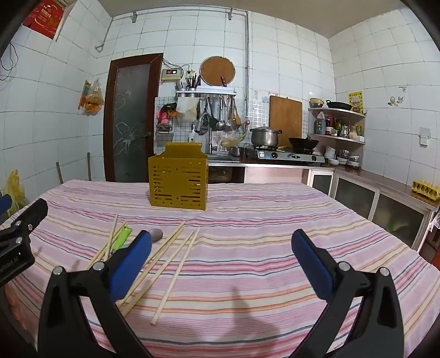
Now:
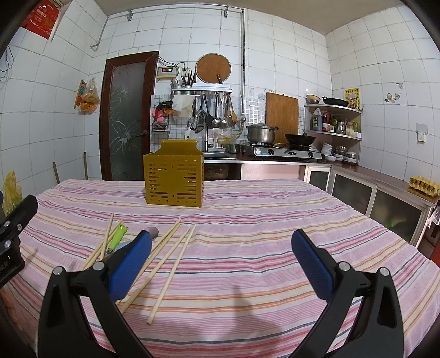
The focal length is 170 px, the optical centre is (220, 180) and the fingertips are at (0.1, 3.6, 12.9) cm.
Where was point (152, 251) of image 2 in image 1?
[156, 252]
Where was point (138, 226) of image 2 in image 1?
[142, 228]
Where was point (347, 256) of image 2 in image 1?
[349, 260]
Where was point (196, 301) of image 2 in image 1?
[200, 303]
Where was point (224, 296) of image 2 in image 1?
[228, 298]
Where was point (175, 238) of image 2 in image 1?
[179, 240]
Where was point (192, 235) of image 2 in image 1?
[196, 237]
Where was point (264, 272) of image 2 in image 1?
[267, 275]
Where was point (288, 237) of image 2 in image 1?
[291, 240]
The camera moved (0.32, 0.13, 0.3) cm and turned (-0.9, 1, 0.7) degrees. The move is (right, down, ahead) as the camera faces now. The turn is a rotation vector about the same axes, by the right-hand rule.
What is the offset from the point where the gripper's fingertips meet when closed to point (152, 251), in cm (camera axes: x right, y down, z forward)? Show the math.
Same point in image 1: (156, 252)
Lens distortion: too large to triangulate
Estimated depth ~ 24.1 cm
Right of the camera ~ -11.1 cm
Down from the camera ~ 11.3 cm
From the fingertips = (right, down, depth) - fingertips = (-11.1, 11.3, 24.1) - (0.1, 3.6, 12.9) = (-11.2, 7.7, 11.2) cm
Between the fingers? no
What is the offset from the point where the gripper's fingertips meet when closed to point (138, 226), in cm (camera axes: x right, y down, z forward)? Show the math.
Same point in image 1: (142, 228)
Lens distortion: too large to triangulate
Estimated depth ~ 30.6 cm
Right of the camera ~ -16.7 cm
Down from the camera ~ 9.3 cm
From the fingertips = (right, down, depth) - fingertips = (-16.7, 9.3, 30.6) - (0.1, 3.6, 12.9) = (-16.8, 5.7, 17.7) cm
Between the fingers? no
